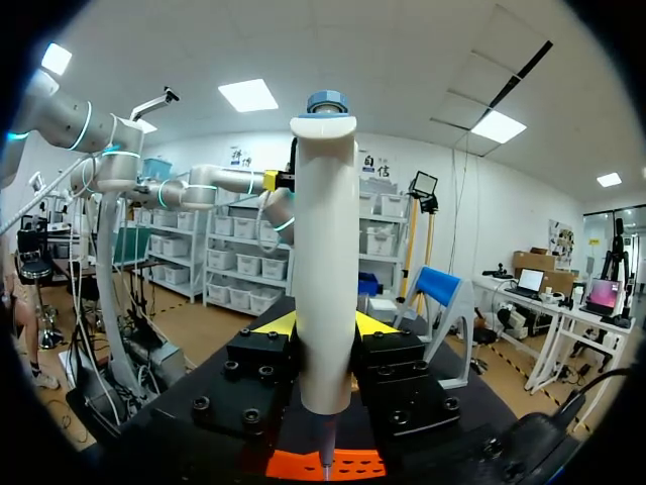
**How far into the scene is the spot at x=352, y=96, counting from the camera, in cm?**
approximately 195.8 cm

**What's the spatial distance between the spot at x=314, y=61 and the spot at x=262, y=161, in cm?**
approximately 173.1 cm

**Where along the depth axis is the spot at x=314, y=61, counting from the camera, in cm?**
approximately 144.4 cm

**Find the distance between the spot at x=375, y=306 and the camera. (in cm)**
approximately 83.9 cm

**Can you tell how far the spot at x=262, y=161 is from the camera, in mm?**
approximately 2887 mm

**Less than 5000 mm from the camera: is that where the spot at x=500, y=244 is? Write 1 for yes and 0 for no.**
1

